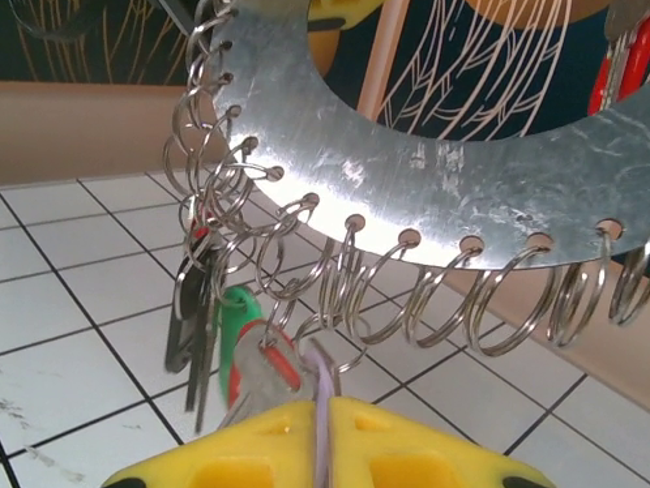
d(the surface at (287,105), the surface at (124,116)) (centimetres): 74.3
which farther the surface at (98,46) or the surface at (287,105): surface at (98,46)
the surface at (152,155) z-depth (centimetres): 83.5
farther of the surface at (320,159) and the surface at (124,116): surface at (124,116)
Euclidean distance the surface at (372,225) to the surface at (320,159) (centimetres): 2.0
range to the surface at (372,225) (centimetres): 10.1
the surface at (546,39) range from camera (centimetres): 56.1
